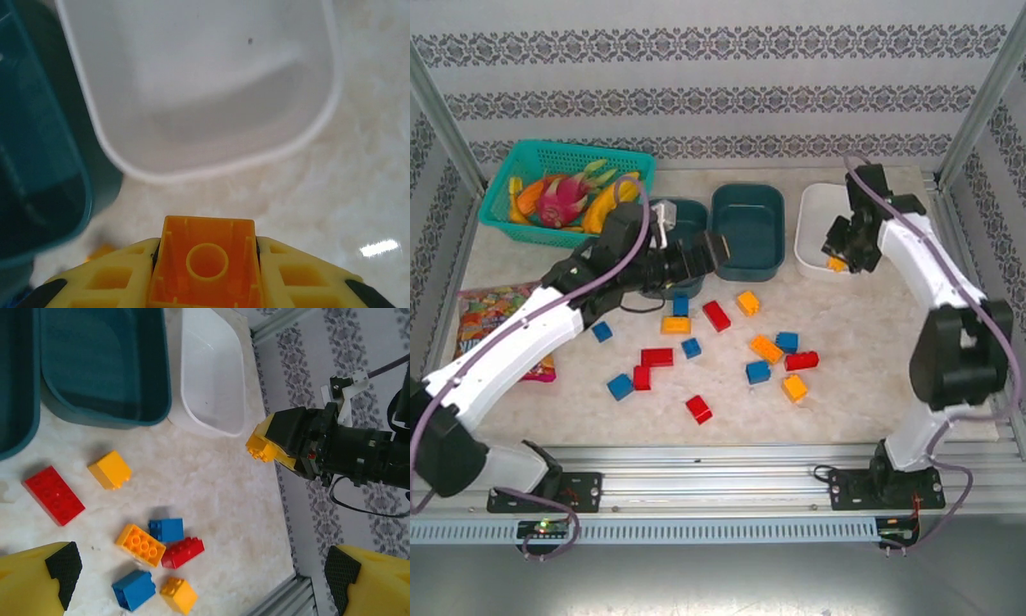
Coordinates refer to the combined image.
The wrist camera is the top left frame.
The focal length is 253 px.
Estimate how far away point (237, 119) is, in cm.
21.7
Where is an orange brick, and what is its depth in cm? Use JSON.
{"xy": [205, 263], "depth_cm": 8.3}
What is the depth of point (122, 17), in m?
0.224
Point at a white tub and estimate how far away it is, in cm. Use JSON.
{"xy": [192, 166], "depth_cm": 17.5}
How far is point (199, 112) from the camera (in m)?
0.224
